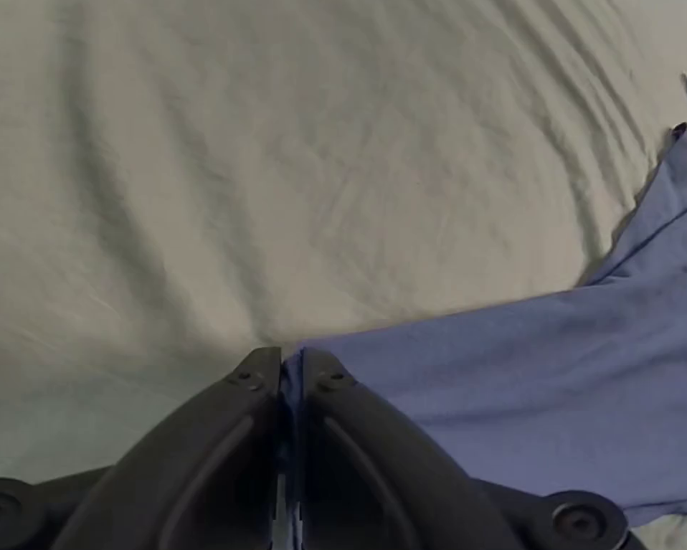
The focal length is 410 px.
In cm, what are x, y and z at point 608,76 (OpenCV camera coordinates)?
(21.7, -14.2, 25.3)

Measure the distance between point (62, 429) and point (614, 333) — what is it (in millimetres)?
249

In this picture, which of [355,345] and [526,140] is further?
[526,140]

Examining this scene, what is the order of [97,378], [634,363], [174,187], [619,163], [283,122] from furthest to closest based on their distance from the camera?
[619,163]
[634,363]
[283,122]
[174,187]
[97,378]

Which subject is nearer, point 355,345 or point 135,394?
point 135,394

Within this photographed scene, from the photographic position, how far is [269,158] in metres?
0.158

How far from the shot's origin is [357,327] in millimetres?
151

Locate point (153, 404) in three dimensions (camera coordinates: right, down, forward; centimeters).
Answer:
(-6.2, 4.6, 12.5)

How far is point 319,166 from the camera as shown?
16.3 cm

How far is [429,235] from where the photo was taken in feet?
0.555

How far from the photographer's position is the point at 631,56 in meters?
0.283

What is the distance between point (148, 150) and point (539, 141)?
20.1 centimetres

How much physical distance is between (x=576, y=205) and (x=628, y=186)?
0.205ft

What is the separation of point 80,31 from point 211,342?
0.165 m

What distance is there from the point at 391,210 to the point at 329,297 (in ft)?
0.151

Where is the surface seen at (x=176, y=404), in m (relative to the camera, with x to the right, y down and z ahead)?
(-0.055, 0.046, 0.127)

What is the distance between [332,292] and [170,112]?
101 millimetres

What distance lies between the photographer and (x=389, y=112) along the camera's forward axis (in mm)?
180

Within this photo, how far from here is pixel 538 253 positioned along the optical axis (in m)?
0.184

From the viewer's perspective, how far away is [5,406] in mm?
109

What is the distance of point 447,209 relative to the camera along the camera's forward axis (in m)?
0.175

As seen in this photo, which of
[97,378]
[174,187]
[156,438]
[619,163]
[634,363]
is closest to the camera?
[156,438]

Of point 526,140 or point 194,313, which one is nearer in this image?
point 194,313
